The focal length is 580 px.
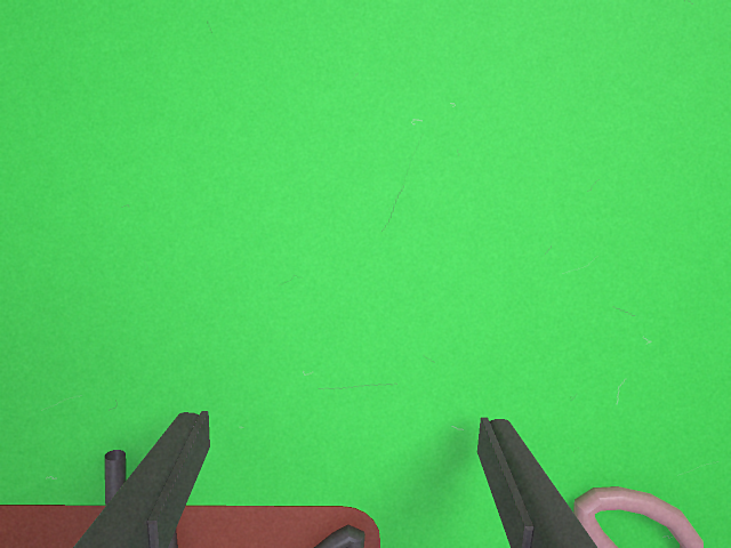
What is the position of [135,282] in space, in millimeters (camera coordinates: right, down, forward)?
(-62, 2, 156)

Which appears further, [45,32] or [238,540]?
[238,540]

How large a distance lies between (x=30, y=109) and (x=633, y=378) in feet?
0.582

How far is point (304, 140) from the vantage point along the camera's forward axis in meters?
0.148

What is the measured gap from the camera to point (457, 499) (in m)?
0.175

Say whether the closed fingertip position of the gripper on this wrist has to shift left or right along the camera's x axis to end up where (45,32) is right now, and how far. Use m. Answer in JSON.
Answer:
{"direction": "left", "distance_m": 0.072}

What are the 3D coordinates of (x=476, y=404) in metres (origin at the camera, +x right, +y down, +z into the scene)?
(0.032, 0.038, 0.168)

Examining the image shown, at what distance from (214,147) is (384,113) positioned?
0.044 m

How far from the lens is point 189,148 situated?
14.8cm

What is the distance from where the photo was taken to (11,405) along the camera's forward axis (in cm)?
16.4

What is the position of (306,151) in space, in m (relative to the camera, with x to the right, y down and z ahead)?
(-0.015, -0.032, 0.148)

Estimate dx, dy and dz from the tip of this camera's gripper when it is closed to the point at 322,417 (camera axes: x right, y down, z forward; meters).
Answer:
(-0.007, -0.001, 0.011)

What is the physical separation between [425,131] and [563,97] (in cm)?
3.6

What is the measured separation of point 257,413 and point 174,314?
0.037 meters

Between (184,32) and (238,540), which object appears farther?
(238,540)

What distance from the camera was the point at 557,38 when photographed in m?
0.143

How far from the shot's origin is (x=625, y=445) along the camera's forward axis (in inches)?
6.79

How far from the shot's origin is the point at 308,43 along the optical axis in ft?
0.466

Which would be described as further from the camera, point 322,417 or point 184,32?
point 322,417

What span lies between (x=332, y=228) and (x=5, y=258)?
87 millimetres

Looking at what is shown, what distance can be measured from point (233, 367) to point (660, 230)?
123mm

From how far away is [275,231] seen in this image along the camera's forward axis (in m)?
0.153

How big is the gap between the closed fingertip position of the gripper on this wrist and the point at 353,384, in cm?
1.4

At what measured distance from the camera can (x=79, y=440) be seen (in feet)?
0.549

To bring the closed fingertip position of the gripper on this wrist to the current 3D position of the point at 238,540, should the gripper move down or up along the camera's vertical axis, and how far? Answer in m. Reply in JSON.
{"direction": "down", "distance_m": 0.039}
